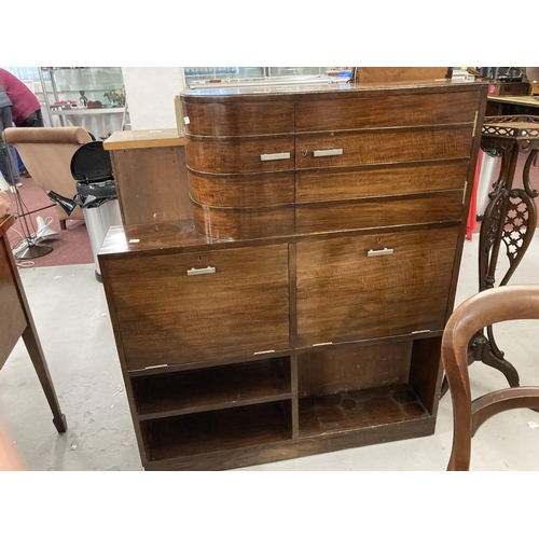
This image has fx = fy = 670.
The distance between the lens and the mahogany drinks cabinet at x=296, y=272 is 2.029 metres.
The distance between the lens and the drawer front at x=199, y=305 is 2.011 metres.
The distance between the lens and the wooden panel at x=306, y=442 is 2.295 metres.
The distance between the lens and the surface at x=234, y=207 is 1.943 metres.
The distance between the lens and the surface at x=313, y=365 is 2.421 metres.
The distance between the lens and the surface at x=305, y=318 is 2.094 metres.
